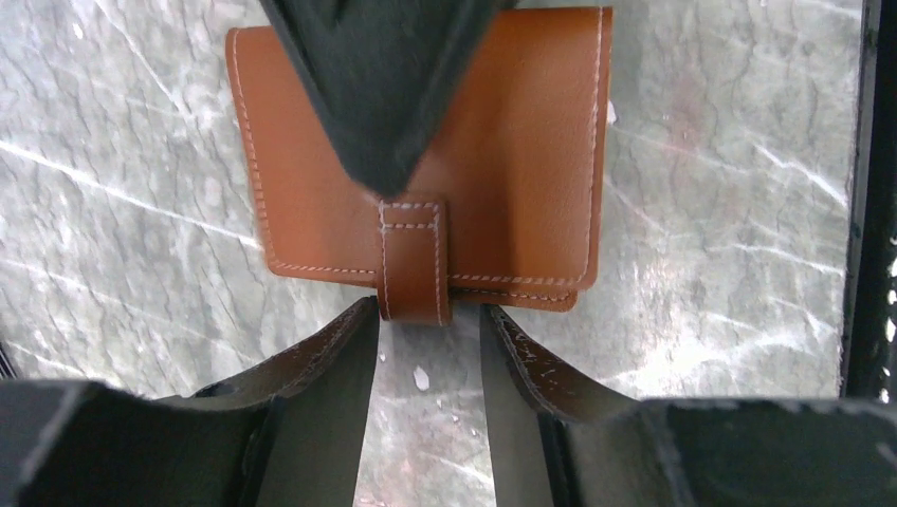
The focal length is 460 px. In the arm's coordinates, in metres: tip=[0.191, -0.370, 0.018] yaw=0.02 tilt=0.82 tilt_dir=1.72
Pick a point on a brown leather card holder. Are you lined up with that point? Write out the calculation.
Brown leather card holder: at (483, 238)
Going straight down, the gripper lands at: (428, 309)
Offset right in the picture ≈ 0.018 m
Offset up in the picture ≈ 0.025 m
Picture right, in the arm's axes = (cos(yaw), sin(yaw)) = (cos(0.02), sin(0.02)) = (1.000, 0.020)
Picture up, in the arm's axes = (-sin(yaw), cos(yaw)) = (-0.020, 1.000)
Move = offset right · picture right + offset up · picture up = 0.018 · (1.000, 0.020) + 0.025 · (-0.020, 1.000) = (0.017, 0.025) m
Target = tip + move = (0.191, -0.370) + (0.017, 0.025) = (0.208, -0.345) m
Length of the move = √(0.017² + 0.025²) = 0.030 m
Lined up (within 0.02 m)? 0.030 ≥ 0.02, so no
